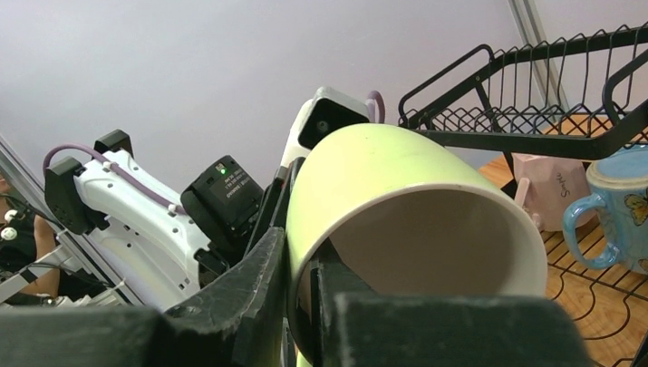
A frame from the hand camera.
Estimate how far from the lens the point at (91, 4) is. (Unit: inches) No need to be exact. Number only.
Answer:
27
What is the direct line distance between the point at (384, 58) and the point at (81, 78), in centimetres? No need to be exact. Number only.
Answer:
59
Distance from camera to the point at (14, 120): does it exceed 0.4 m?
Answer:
Yes.
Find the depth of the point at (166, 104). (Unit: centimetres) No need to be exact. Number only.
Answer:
75
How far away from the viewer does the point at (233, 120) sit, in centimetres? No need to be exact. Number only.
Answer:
78
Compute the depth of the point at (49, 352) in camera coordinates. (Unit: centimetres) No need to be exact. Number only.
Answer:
3
